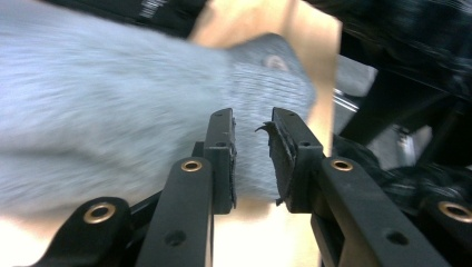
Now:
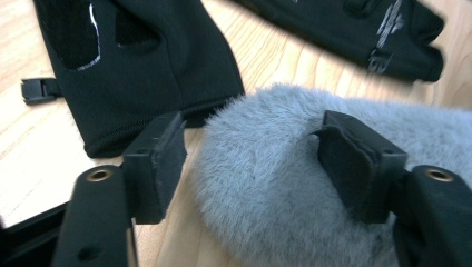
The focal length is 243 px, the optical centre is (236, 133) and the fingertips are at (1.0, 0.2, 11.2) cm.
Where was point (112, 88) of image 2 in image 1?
out of view
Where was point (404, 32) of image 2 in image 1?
[172, 5]
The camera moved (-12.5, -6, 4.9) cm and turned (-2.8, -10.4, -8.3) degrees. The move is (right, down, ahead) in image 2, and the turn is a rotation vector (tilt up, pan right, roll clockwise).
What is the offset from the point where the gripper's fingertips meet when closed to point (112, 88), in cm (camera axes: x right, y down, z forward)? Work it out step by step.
Match in image 1: out of view, so can't triangulate
Depth ≈ 11.8 cm
Right of the camera = (x - centre x) · depth / focal length = (112 - 236) · 11.8 / 243 = -6.0 cm
Down from the camera = (y - centre y) · depth / focal length = (88 - 133) · 11.8 / 243 = -2.2 cm
Offset = (right, down, depth) - fingertips = (-6.0, -2.2, 11.8) - (1.0, 0.2, 11.2) = (-7.0, -2.4, 0.6) cm
Between the fingers? no
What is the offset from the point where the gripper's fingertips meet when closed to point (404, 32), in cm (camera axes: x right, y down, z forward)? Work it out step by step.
Match in image 1: (172, 5)
Lens distortion: small
With the camera's turn undone = (172, 5) rotated by (2.8, 10.4, 8.3) degrees = (236, -12)
Parallax in x = 236 - 404 = -168 px
Pixels from centre = 236 - 236 = 0 px
Depth = (focal length · move right - pixels from centre · move ahead) / parallax = (243 · (-12.5) - 0 · 4.9) / (-168) = (-3037.5 - 0) / (-168) = -3037.5 / (-168) = 18.1 cm
Right of the camera ≈ 12.7 cm
Down from the camera ≈ -7.6 cm
Offset = (right, down, depth) - fingertips = (12.7, -7.6, 18.1) - (1.0, 0.2, 11.2) = (11.7, -7.8, 6.9) cm
Between the fingers? no
